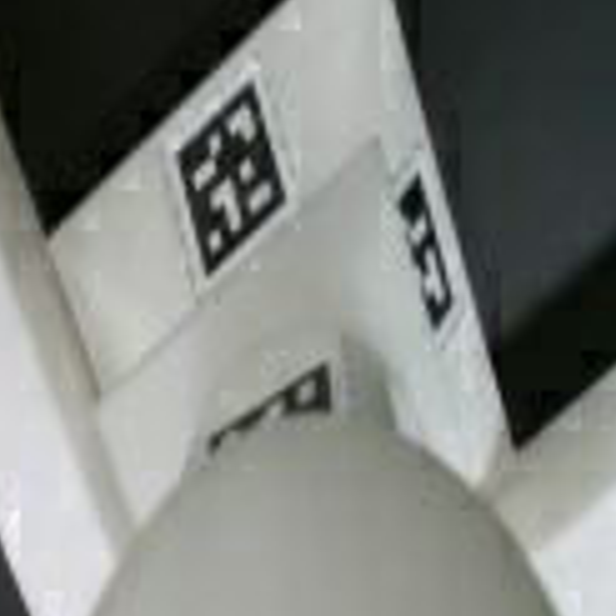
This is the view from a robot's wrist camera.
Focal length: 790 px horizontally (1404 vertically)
> Taking the point at (393, 573) as the closer one, how much farther is the point at (237, 242)? (in centimeters) Reply in plain English.
The offset in depth of the point at (237, 242) relative to the point at (393, 573) is 9.9 centimeters.
> Estimate, in the real 3D scene, the distance from the point at (448, 408) to the point at (393, 573). (in centimeters) Reply in plain English.
distance from the point at (448, 408) to the point at (393, 573) is roughly 6.8 centimeters
> distance camera the point at (102, 47)
(in centimeters) Reply in plain English.
The camera sees the point at (102, 47) at a depth of 18.7 centimeters.
> camera to the point at (363, 252) distance pls
(in centimeters) Reply in plain English.
The point at (363, 252) has a depth from the camera of 13.5 centimeters.
> How far is the point at (182, 152) from where the picture was taken? (in centimeters) Reply in plain English.
In this image, the depth of the point at (182, 152) is roughly 18.1 centimeters.
> The point at (393, 598) is it farther from camera than the point at (448, 408)? (Y/N)
N
> How far is the point at (393, 598) to the point at (363, 252)? (in centimeters) Reply in plain English.
The real-world distance between the point at (393, 598) and the point at (363, 252) is approximately 6.5 centimeters.
